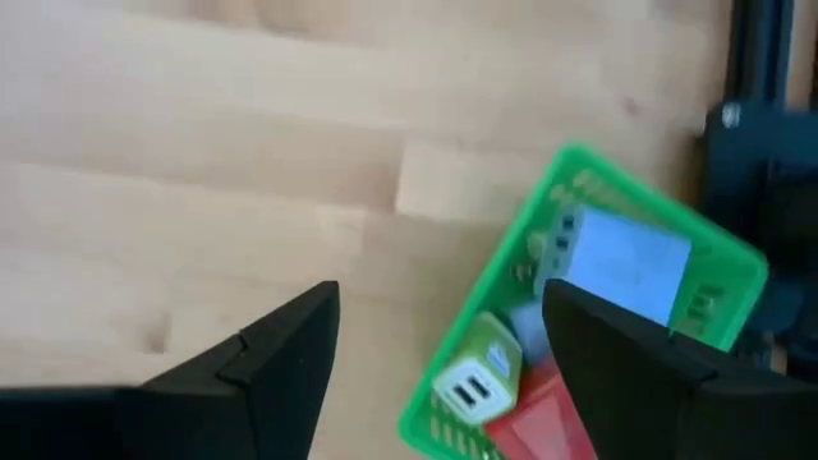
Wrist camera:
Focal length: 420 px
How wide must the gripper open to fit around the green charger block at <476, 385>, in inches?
1.3 inches
